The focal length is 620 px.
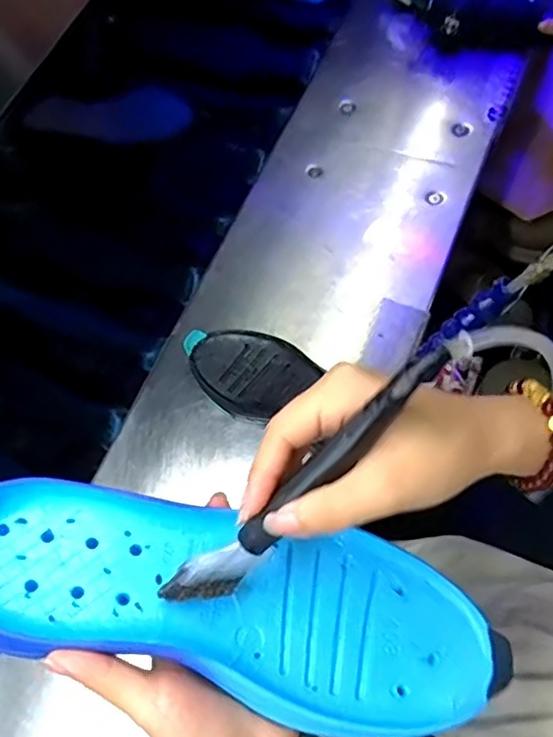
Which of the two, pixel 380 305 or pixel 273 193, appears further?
pixel 273 193

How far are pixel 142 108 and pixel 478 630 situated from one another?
26.11 inches

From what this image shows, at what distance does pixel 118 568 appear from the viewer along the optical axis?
31.1cm

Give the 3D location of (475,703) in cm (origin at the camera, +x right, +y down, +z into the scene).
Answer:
(9.5, 16.1, 29.3)

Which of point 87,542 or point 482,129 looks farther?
point 482,129

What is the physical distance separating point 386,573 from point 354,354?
308mm

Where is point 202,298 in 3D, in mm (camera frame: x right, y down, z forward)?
(-80, -74, 664)

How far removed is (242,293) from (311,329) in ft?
0.285

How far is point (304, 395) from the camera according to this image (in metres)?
0.267

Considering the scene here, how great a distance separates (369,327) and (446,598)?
1.135 ft

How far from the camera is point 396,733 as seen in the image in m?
0.288

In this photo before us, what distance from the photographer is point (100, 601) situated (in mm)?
301

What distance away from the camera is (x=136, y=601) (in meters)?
0.304

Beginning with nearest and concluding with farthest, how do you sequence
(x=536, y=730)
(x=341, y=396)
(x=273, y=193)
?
(x=341, y=396) < (x=536, y=730) < (x=273, y=193)

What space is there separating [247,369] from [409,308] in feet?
0.577

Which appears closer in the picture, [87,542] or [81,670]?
[81,670]

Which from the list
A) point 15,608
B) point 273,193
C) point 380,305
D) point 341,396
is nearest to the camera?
point 341,396

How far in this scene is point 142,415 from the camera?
1.986 ft

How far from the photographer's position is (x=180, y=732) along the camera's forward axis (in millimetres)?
271

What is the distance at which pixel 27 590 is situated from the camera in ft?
0.977

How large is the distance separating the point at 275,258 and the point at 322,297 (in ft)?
0.242

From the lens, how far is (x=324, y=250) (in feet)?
2.243

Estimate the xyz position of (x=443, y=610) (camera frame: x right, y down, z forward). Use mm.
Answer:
(86, 126, 318)
